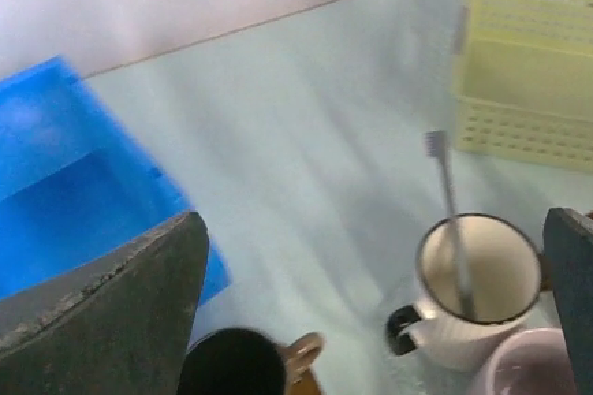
Input: Relative to the gripper, how far over to the left or right is the brown mug @ 238,384? Use centimeters. No need to be exact.
Output: Close to 9 cm to the left.
Input: Relative to the gripper, how far over to the left or right is the grey toothbrush @ 451,213? Use centimeters. No need to be exact.
Output: Close to 5 cm to the right.
Input: The grey toothbrush @ 451,213: how far in front of the fingers, along the direction the hand points? Use centimeters. No need to be exact.
Output: I'd say 16 cm.
Input: tcp to the brown mug @ 238,384 along the approach axis, how far
Use centimeters. No need to be exact.
Output: About 5 cm along the axis.
